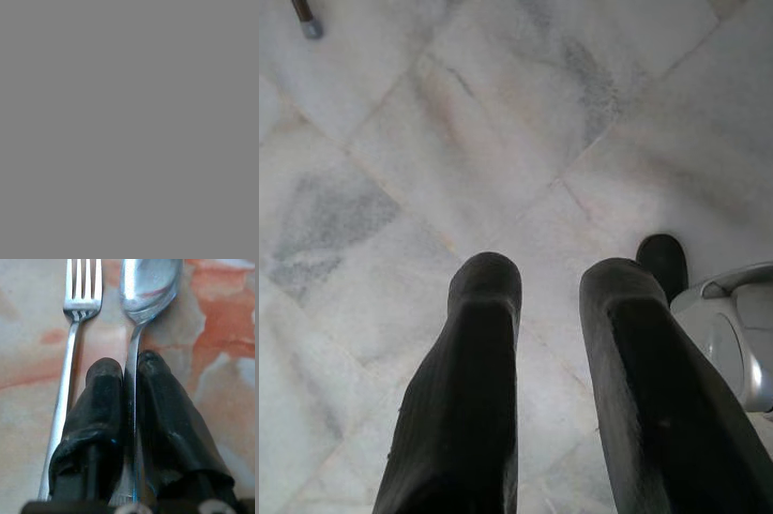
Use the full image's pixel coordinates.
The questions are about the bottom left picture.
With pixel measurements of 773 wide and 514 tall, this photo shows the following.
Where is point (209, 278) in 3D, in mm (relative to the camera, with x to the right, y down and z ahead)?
(55, -73, 144)

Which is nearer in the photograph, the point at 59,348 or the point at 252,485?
the point at 252,485

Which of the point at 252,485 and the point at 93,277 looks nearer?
the point at 252,485

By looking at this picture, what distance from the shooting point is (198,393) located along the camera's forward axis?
0.108m

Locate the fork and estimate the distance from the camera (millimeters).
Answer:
[74, 318], 124 millimeters

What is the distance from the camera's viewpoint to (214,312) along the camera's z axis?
132 millimetres

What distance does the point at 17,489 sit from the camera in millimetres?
86

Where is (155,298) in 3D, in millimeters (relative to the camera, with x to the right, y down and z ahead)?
(16, -52, 127)

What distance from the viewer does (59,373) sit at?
0.110 meters

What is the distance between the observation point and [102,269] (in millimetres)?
144

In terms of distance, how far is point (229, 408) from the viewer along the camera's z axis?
0.105 metres

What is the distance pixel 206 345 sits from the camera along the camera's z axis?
0.396ft

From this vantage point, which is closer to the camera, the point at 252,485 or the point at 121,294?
the point at 252,485

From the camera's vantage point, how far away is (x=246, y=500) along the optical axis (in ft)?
0.198

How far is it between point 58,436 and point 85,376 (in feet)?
0.104

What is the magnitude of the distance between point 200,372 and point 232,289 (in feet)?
0.224

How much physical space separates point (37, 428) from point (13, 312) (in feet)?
0.277

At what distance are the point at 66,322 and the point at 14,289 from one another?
54 millimetres
